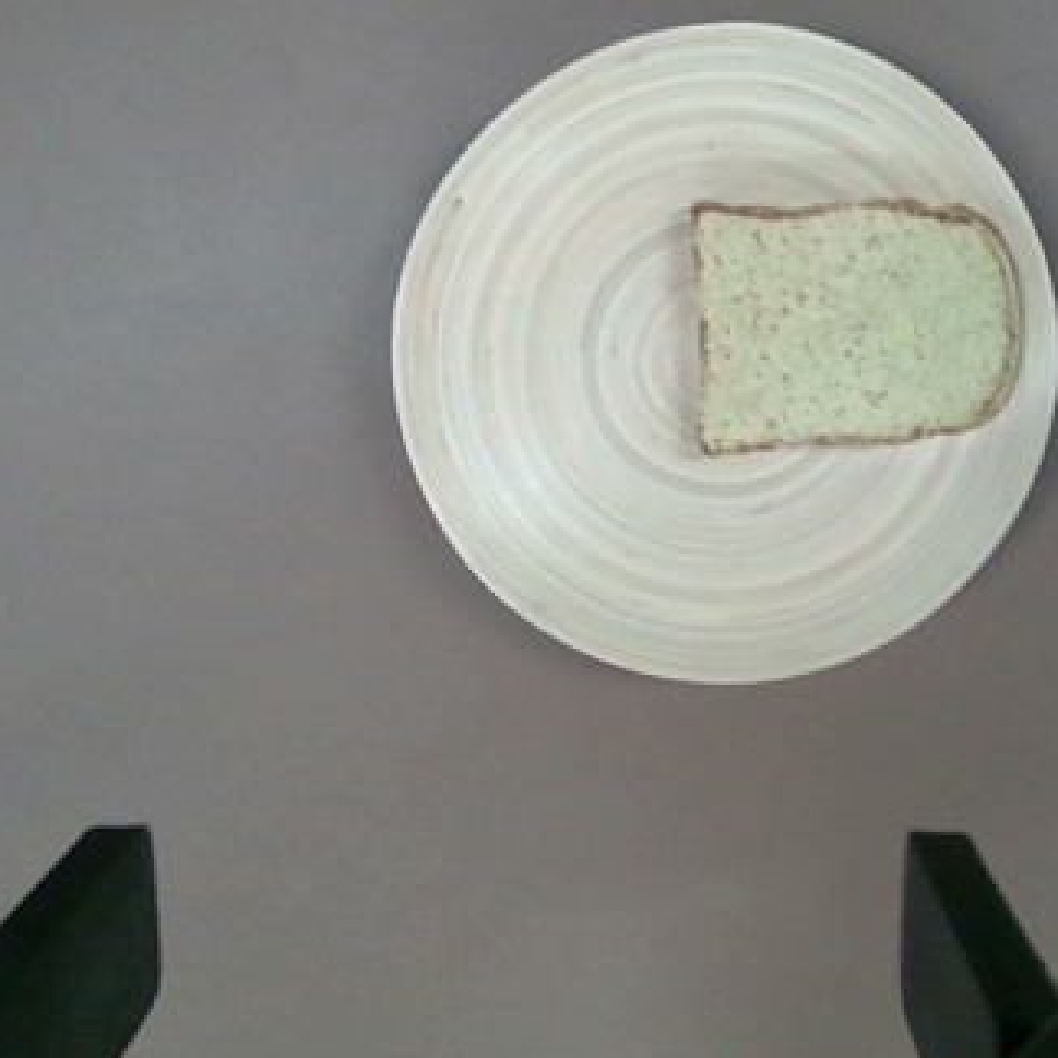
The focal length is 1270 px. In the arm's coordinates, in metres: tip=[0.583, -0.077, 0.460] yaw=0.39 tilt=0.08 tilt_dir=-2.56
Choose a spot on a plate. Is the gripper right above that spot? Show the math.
Plate: pixel (535, 414)
Where the gripper would land: (661, 461)
Error right in the picture ≈ -0.059 m
Error up in the picture ≈ 0.024 m
Picture right, in the arm's axes = (cos(yaw), sin(yaw)) = (cos(0.39), sin(0.39)) = (0.925, 0.380)
Picture up, in the arm's axes = (-sin(yaw), cos(yaw)) = (-0.380, 0.925)
Move = error right × picture right + error up × picture up = -0.059 × (0.925, 0.380) + 0.024 × (-0.380, 0.925) = (-0.064, 0.000) m
Target = tip + move = (0.583, -0.077) + (-0.064, 0.000) = (0.519, -0.077) m
Distance to move = √((-0.064)² + 0.000²) = 0.064 m
Lined up (within 0.02 m)? 0.064 ≥ 0.02, so no
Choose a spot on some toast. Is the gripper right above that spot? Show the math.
Toast: pixel (853, 329)
Where the gripper would land: (661, 461)
Error right in the picture ≈ 0.087 m
Error up in the picture ≈ 0.062 m
Picture right, in the arm's axes = (cos(yaw), sin(yaw)) = (cos(0.39), sin(0.39)) = (0.925, 0.380)
Picture up, in the arm's axes = (-sin(yaw), cos(yaw)) = (-0.380, 0.925)
Move = error right × picture right + error up × picture up = 0.087 × (0.925, 0.380) + 0.062 × (-0.380, 0.925) = (0.057, 0.090) m
Target = tip + move = (0.583, -0.077) + (0.057, 0.090) = (0.640, 0.013) m
Distance to move = √(0.057² + 0.090²) = 0.107 m
Lined up (within 0.02 m)? 0.107 ≥ 0.02, so no
